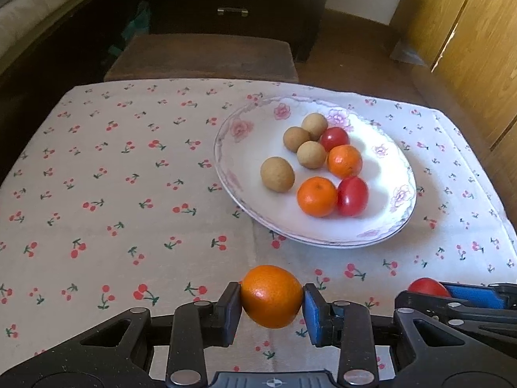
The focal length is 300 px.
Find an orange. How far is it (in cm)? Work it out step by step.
Location: (272, 301)
Endpoints: (243, 277), (297, 314)
Apparent size = sqrt((297 - 243)^2 + (314 - 277)^2) = 65 px
True size ≈ 3.2 cm
Depth = focal length * true size / apparent size = 300 * 3.2 / 65 = 14.8 cm
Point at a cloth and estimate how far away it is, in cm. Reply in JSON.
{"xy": [118, 193], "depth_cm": 22.6}
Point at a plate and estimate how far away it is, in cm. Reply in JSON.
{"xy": [400, 209], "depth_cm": 23.6}
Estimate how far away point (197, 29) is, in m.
0.744
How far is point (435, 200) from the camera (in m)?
0.290
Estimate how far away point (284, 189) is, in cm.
24.3
